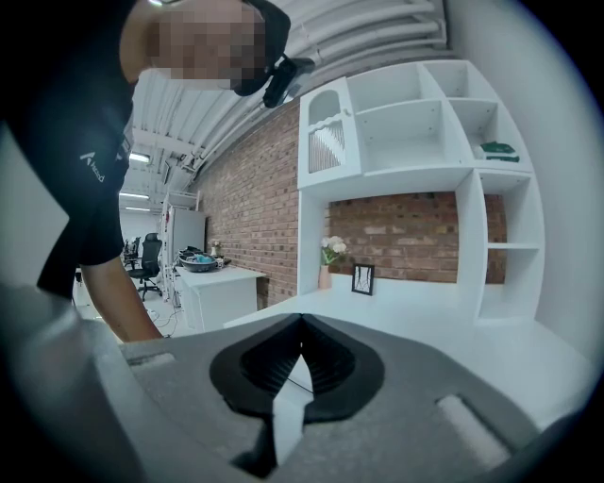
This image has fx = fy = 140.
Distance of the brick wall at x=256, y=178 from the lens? 148 centimeters
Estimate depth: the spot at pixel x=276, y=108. 138 centimeters
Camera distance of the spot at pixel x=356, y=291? 71 centimeters
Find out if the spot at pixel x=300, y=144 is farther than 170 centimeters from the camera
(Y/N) N
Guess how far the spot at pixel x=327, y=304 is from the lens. 57 centimeters
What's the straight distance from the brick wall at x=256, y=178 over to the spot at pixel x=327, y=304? 146 centimeters
